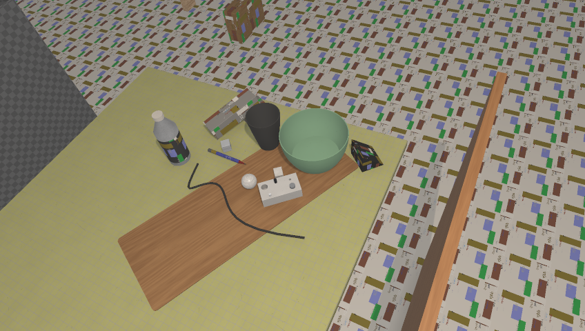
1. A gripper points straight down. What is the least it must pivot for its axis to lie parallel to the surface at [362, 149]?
47°
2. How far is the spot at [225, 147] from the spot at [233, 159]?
5cm
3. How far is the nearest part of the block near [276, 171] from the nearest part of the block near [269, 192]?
1cm
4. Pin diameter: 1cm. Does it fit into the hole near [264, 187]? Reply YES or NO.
YES
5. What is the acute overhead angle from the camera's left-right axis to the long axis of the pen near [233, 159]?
29°
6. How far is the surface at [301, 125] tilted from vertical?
16°
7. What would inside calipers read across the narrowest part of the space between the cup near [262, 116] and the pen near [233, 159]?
7cm
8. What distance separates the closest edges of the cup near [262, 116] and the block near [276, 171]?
8cm
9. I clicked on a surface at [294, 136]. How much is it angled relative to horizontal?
68°
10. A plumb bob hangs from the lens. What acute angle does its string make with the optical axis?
37°
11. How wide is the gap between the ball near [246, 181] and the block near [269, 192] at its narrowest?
1cm
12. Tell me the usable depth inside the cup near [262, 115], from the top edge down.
12cm
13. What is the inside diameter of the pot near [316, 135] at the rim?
19cm
